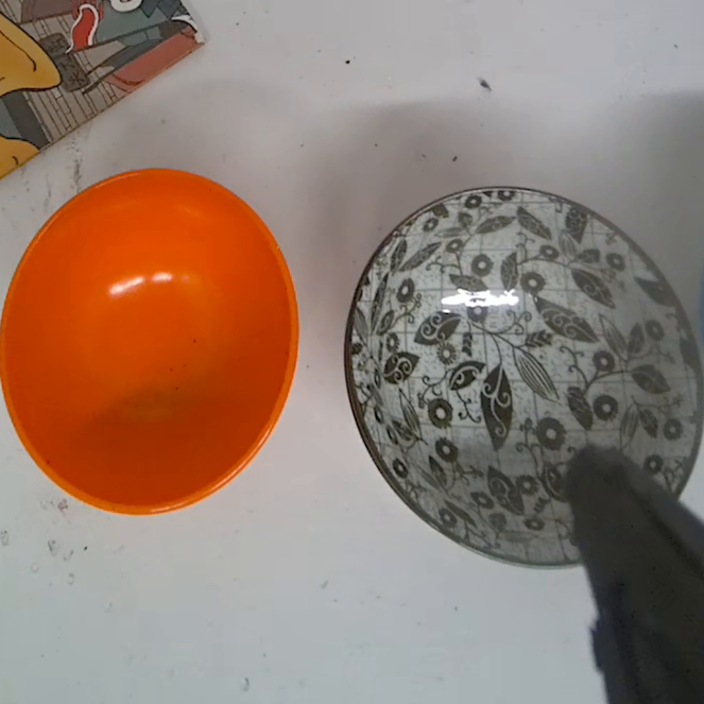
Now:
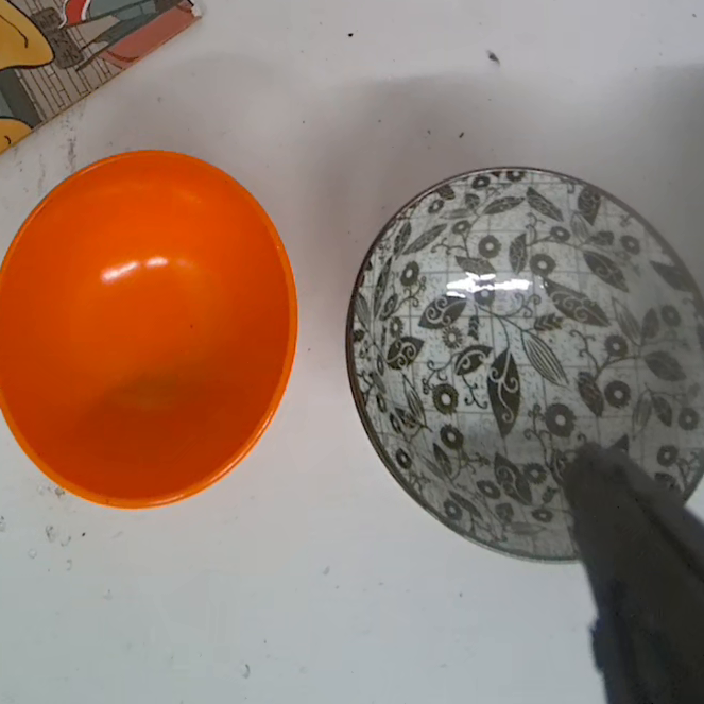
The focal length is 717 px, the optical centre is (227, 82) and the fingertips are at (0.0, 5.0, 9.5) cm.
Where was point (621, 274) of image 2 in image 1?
[608, 291]
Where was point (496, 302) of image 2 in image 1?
[488, 319]
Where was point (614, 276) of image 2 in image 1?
[600, 293]
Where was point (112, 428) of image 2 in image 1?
[117, 438]
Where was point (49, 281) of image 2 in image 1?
[57, 296]
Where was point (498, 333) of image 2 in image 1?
[491, 350]
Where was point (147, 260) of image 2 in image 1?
[152, 275]
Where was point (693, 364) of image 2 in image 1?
[677, 376]
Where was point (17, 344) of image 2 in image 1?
[25, 356]
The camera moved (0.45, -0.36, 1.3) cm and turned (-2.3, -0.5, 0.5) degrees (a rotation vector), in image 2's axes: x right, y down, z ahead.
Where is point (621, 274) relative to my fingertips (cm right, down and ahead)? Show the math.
Match in image 1: (608, 291)
Lens distortion: small, but non-square pixels can throw off triangulation
Depth ~ 26.1 cm
Right of the camera ~ 14.4 cm
Down from the camera ~ 6.6 cm
From the fingertips = (right, down, depth) - fingertips = (14.4, 6.6, 26.1) - (0.0, 5.0, 9.5) = (14.4, 1.6, 16.6) cm
Would the fingertips close on that exact spot? no
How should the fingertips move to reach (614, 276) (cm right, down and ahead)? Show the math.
Match in image 1: (600, 293)
Lens distortion: small, but non-square pixels can throw off triangulation
Depth ~ 26.4 cm
Right of the camera ~ 14.3 cm
Down from the camera ~ 6.7 cm
From the fingertips = (right, down, depth) - fingertips = (14.3, 6.7, 26.4) - (0.0, 5.0, 9.5) = (14.3, 1.7, 16.9) cm
Would the fingertips close on that exact spot? no
